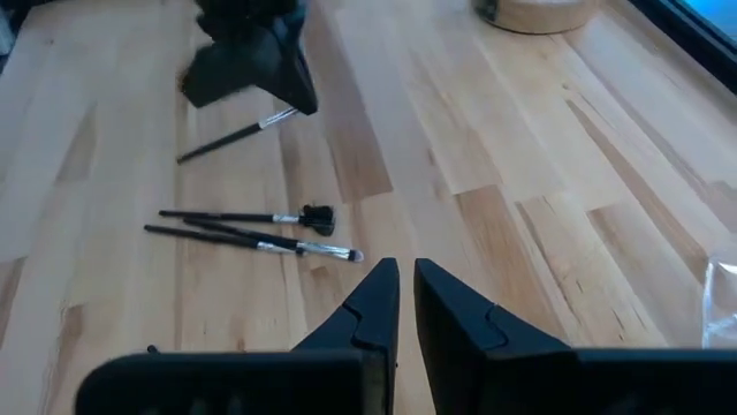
Input: Can you estimate how far the spot at (691, 265) is from the spot at (202, 332) (cm)?
Output: 34.8cm
Input: Report the depth value at the spot at (375, 180). Answer in cm.
Output: 31.9cm
Input: Tell me the distance from the viewpoint to the spot at (691, 265). Answer in cm.
Output: 25.9cm
